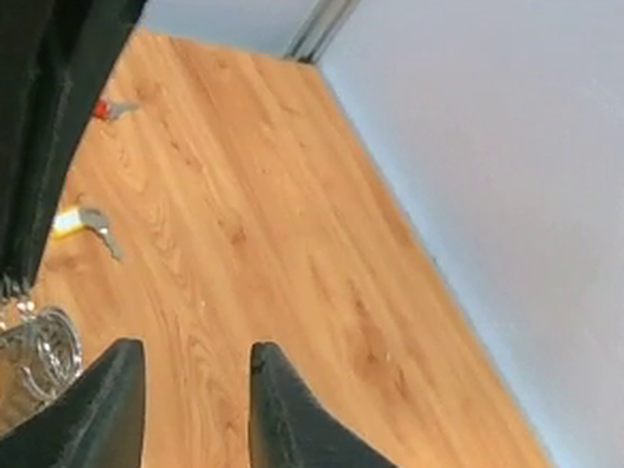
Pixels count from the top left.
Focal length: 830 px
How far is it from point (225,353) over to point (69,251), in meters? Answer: About 0.144 m apart.
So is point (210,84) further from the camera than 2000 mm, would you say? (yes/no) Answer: no
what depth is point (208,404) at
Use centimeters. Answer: Its depth is about 60.3 cm.
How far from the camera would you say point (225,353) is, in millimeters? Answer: Point (225,353) sits about 645 mm away.
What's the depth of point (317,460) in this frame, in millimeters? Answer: Estimated at 90 mm.
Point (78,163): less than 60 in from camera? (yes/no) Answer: yes
